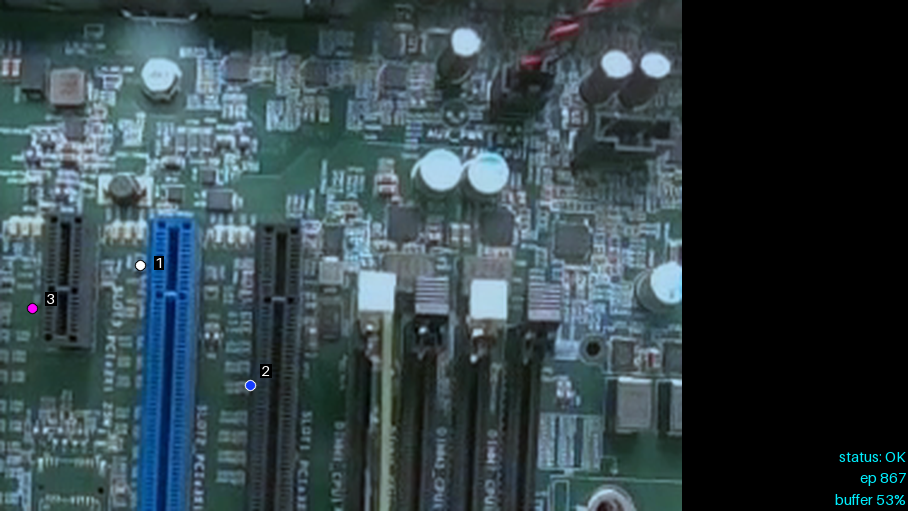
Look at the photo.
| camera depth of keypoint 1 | 19.0 cm |
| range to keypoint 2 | 18.3 cm |
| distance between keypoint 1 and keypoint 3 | 2.3 cm |
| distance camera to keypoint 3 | 18.8 cm |
